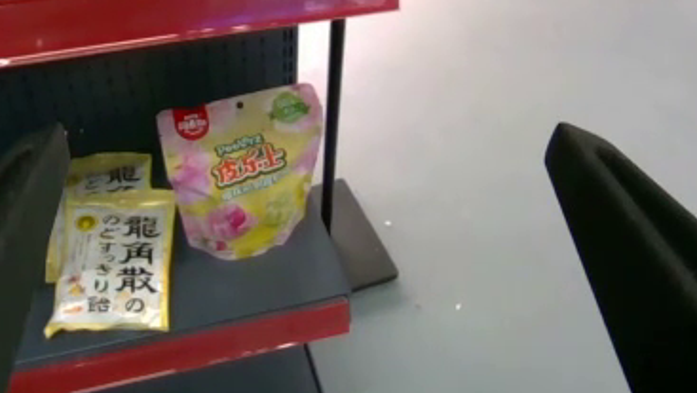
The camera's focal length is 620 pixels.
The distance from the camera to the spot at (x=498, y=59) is seventy-eight inches.
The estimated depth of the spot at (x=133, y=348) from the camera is twenty-six inches.
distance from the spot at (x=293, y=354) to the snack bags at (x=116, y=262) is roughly nineteen inches
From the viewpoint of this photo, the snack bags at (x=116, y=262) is twenty-seven inches away.
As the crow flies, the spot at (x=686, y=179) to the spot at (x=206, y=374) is fifty-two inches.
